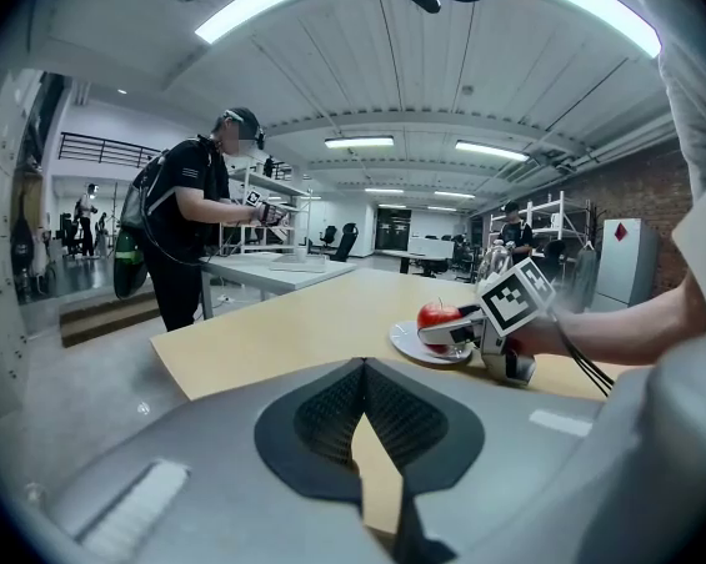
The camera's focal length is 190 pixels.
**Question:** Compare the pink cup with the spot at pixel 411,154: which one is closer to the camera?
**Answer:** I'd need a view that shows the pink cup, and this one doesn't.

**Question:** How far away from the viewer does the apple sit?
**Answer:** It's 0.30 metres away.

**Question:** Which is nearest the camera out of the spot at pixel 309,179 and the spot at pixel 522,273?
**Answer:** That's the spot at pixel 522,273.

